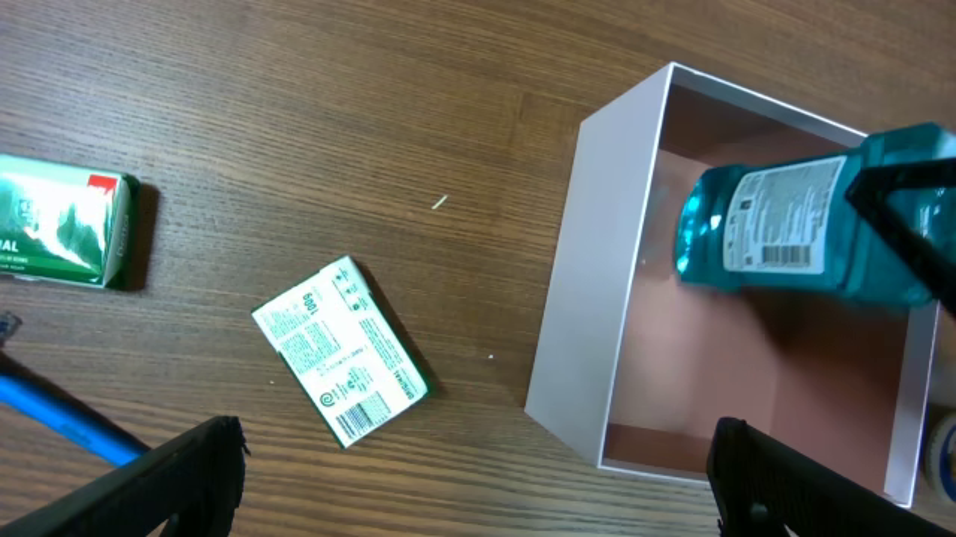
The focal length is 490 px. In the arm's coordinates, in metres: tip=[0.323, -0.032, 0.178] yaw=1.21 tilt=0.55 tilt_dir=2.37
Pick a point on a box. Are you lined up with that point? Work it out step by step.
Box: at (665, 357)
Spot straight below the gripper: (402, 345)
Error right in the image ≈ 0.177 m
Error up in the image ≈ -0.014 m
Image right, in the arm's axes = (cos(yaw), sin(yaw)) = (cos(1.21), sin(1.21)) = (0.353, 0.936)
Image up, in the arm's axes = (-sin(yaw), cos(yaw)) = (-0.936, 0.353)
Move = error right * image right + error up * image up = 0.177 * (0.353, 0.936) + (-0.014) * (-0.936, 0.353) = (0.076, 0.161) m
New position = tip + move = (0.323, -0.032) + (0.076, 0.161) = (0.399, 0.129) m
Distance to move = sqrt(0.076^2 + 0.161^2) = 0.178 m
Lined up (within 0.02 m)? 0.178 >= 0.02, so no
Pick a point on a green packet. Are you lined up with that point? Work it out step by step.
Green packet: at (67, 203)
Spot straight below the gripper: (402, 345)
Error right in the image ≈ -0.154 m
Error up in the image ≈ 0.068 m
Image right, in the arm's axes = (cos(yaw), sin(yaw)) = (cos(1.21), sin(1.21)) = (0.353, 0.936)
Image up, in the arm's axes = (-sin(yaw), cos(yaw)) = (-0.936, 0.353)
Move = error right * image right + error up * image up = -0.154 * (0.353, 0.936) + 0.068 * (-0.936, 0.353) = (-0.118, -0.120) m
New position = tip + move = (0.323, -0.032) + (-0.118, -0.120) = (0.205, -0.152) m
Distance to move = sqrt((-0.118)^2 + (-0.120)^2) = 0.168 m
Lined up (within 0.02 m)? 0.168 >= 0.02, so no
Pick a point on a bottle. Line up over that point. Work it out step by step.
Bottle: at (774, 231)
Spot straight below the gripper: (402, 345)
Error right in the image ≈ 0.177 m
Error up in the image ≈ 0.060 m
Image right, in the arm's axes = (cos(yaw), sin(yaw)) = (cos(1.21), sin(1.21)) = (0.353, 0.936)
Image up, in the arm's axes = (-sin(yaw), cos(yaw)) = (-0.936, 0.353)
Move = error right * image right + error up * image up = 0.177 * (0.353, 0.936) + 0.060 * (-0.936, 0.353) = (0.006, 0.187) m
New position = tip + move = (0.323, -0.032) + (0.006, 0.187) = (0.329, 0.155) m
Distance to move = sqrt(0.006^2 + 0.187^2) = 0.187 m
Already lined up (within 0.02 m)? 0.187 >= 0.02, so no
